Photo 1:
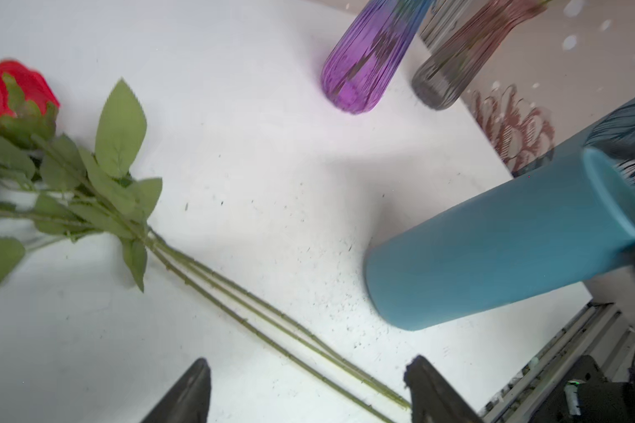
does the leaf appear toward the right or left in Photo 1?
left
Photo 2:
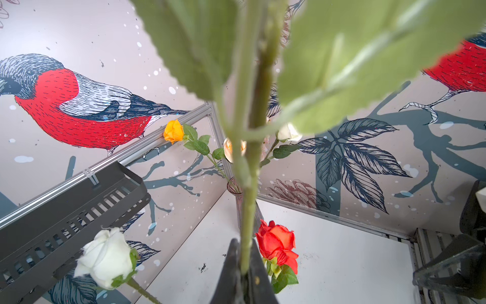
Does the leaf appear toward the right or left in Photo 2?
right
